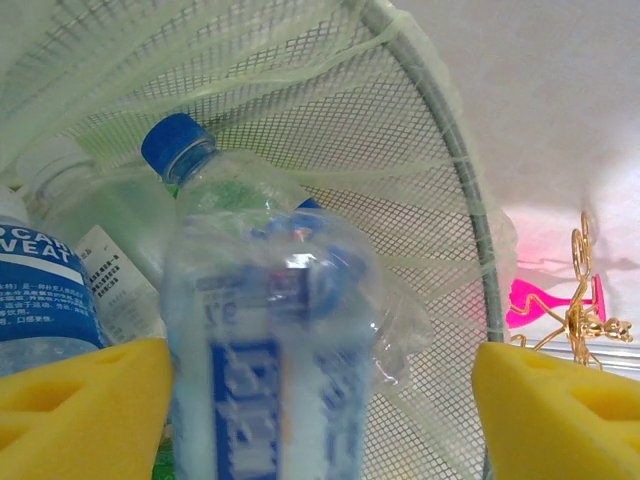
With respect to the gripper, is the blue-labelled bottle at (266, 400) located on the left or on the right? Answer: Going by the photo, left.
